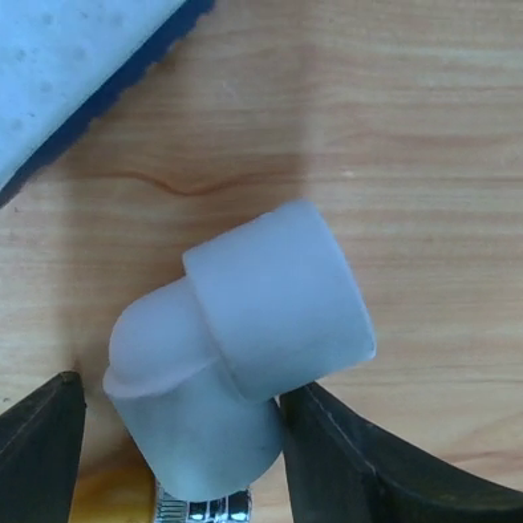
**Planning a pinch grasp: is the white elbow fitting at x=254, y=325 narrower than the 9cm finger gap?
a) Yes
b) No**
a)

